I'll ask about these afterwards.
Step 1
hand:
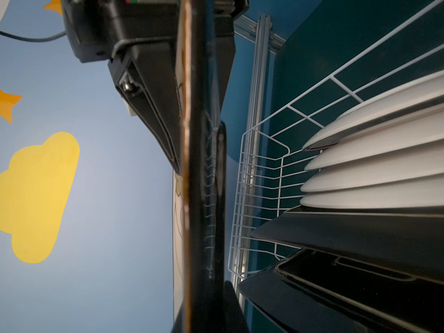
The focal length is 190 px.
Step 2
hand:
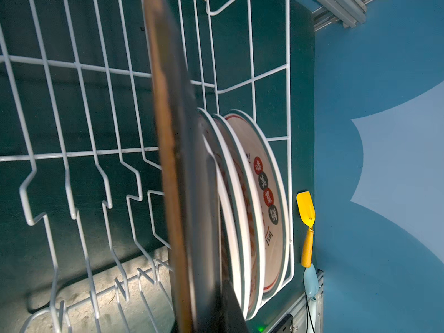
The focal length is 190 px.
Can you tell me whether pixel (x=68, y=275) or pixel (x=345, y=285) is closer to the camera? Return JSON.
{"answer": "pixel (x=68, y=275)"}
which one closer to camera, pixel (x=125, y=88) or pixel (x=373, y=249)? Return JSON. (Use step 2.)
{"answer": "pixel (x=125, y=88)"}
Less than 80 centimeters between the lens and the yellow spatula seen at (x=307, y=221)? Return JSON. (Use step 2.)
{"answer": true}
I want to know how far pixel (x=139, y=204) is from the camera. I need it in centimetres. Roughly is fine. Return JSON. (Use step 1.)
{"answer_cm": 42}
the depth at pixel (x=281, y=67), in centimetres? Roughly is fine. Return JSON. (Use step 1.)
{"answer_cm": 63}
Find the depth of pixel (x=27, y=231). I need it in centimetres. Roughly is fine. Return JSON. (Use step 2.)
{"answer_cm": 17}
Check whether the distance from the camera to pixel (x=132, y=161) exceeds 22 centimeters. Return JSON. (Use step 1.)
{"answer": true}
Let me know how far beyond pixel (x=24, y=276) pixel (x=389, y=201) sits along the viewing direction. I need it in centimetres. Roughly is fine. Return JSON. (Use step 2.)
{"answer_cm": 35}
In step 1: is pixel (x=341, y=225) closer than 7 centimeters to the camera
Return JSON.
{"answer": false}
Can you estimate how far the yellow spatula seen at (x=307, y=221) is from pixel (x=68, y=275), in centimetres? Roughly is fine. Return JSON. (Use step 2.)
{"answer_cm": 52}
